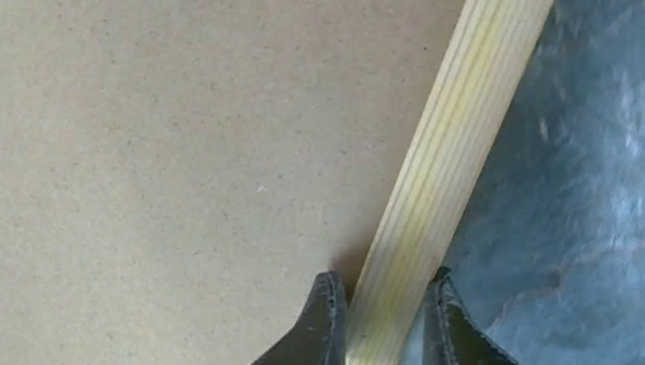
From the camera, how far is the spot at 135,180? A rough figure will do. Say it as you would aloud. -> seven inches
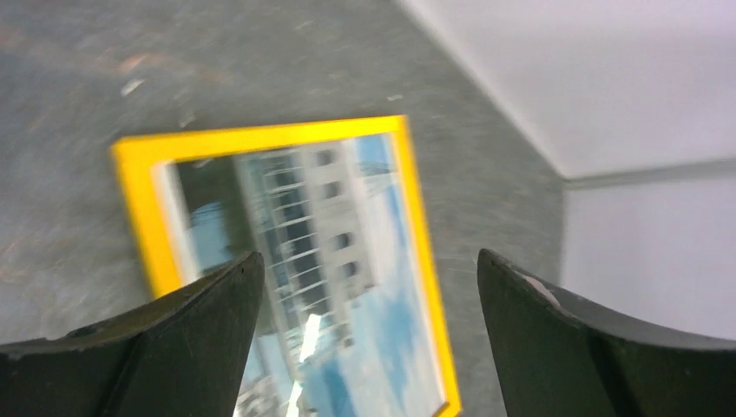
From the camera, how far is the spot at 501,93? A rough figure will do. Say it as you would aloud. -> twenty-nine inches
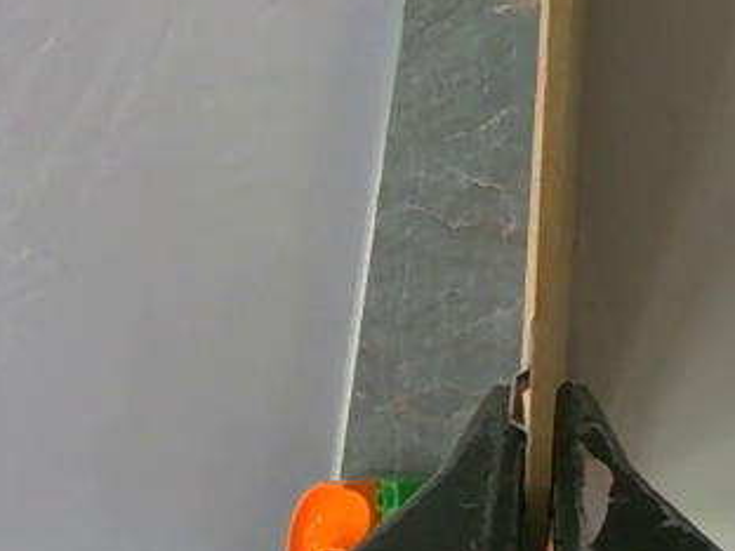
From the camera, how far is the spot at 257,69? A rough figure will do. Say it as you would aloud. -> twenty-four inches
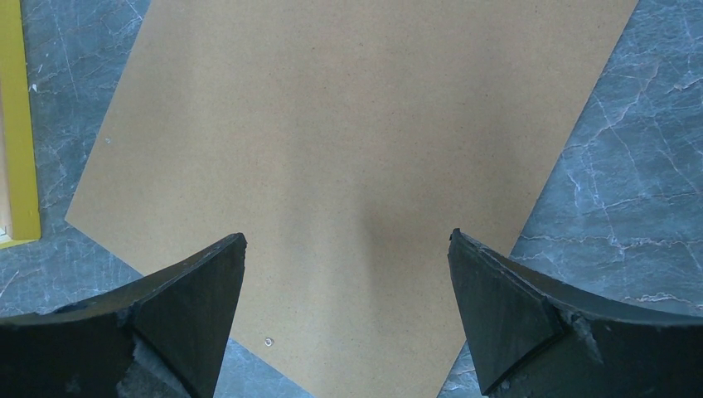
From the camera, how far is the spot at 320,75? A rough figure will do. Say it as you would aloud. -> nine inches
